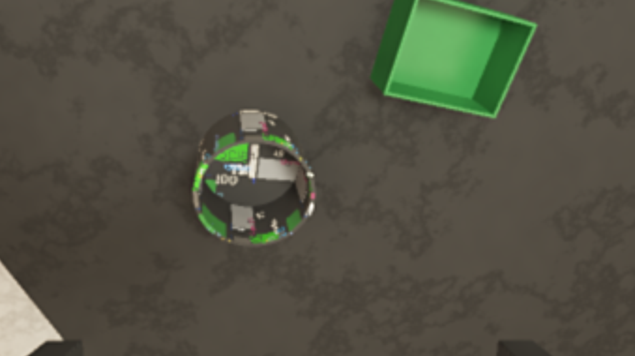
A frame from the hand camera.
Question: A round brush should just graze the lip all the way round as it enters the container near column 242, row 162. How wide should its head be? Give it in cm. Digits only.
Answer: 10.2

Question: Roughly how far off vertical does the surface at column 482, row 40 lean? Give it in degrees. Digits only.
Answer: 89

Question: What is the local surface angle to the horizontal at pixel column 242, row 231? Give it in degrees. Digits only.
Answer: 89

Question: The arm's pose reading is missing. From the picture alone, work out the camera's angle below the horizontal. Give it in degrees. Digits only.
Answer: 61

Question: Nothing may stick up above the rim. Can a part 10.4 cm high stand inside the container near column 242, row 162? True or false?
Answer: false

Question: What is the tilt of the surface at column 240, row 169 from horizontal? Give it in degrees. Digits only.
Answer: 0

